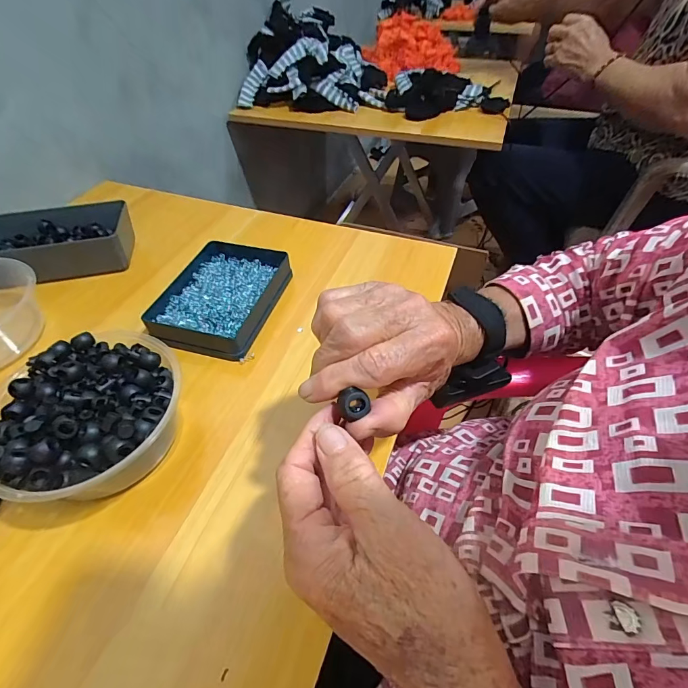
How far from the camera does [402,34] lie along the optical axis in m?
0.962

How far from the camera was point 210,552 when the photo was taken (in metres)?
0.272

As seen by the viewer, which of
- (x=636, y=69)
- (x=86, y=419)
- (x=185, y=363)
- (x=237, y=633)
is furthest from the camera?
(x=636, y=69)

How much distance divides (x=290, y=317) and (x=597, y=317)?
29.2cm

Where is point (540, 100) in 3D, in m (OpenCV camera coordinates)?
(0.748, -0.929, 1.465)

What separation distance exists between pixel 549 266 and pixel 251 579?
13.58 inches

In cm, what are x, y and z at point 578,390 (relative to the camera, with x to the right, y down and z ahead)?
(14.2, 2.8, 23.3)

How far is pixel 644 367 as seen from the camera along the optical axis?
220 mm

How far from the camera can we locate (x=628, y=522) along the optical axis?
0.172m

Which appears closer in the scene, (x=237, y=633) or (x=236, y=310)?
(x=237, y=633)

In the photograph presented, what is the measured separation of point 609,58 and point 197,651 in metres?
1.033

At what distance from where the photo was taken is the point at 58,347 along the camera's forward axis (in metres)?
0.317

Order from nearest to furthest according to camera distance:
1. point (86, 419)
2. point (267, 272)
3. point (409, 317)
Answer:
point (409, 317) → point (86, 419) → point (267, 272)

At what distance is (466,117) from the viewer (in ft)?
2.741

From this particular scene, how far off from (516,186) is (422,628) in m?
0.937

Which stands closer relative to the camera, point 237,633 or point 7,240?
point 237,633

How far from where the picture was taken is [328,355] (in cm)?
20.9

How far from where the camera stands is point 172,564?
0.267 metres

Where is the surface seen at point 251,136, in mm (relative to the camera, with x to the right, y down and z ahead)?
(-274, -612, 1135)

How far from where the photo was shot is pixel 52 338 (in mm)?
424

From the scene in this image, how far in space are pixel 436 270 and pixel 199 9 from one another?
0.701 metres
